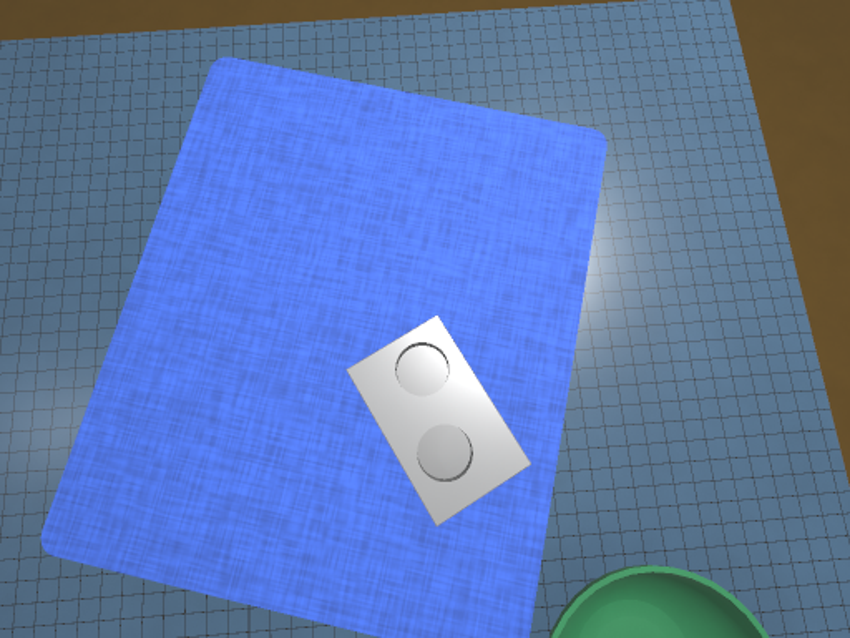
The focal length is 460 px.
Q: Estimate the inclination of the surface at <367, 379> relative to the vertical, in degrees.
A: 90°.
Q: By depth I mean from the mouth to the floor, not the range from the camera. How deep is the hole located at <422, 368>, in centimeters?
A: 1.3 centimeters.
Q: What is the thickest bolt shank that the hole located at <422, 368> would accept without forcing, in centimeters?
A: 2.8 centimeters.
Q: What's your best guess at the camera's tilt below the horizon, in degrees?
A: 78°.
